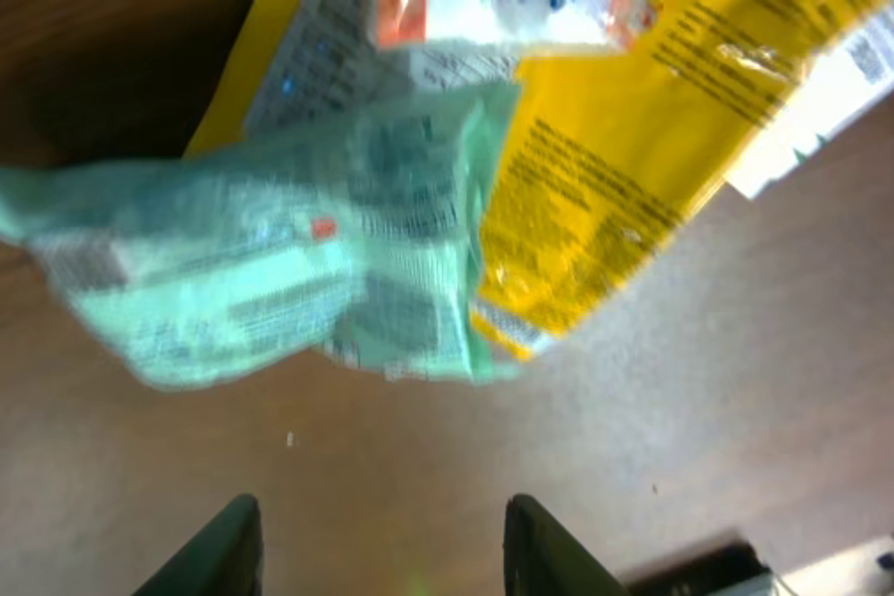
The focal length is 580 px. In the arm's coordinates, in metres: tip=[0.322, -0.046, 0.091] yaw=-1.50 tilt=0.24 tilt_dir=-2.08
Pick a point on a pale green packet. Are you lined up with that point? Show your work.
Pale green packet: pixel (266, 249)
Where the gripper would land: (326, 328)
Gap right in the picture: about -0.013 m
Gap up in the picture: about 0.026 m
Picture right, in the arm's axes = (cos(yaw), sin(yaw)) = (cos(-1.50), sin(-1.50)) = (0.071, -0.997)
Picture up, in the arm's axes = (-sin(yaw), cos(yaw)) = (0.997, 0.071)
Move = gap right * picture right + gap up * picture up = -0.013 * (0.071, -0.997) + 0.026 * (0.997, 0.071) = (0.025, 0.015) m
New position = tip + move = (0.322, -0.046) + (0.025, 0.015) = (0.347, -0.031) m
Length of the move = sqrt(0.025^2 + 0.015^2) = 0.029 m
Lined up (within 0.02 m)? 0.029 >= 0.02, so no
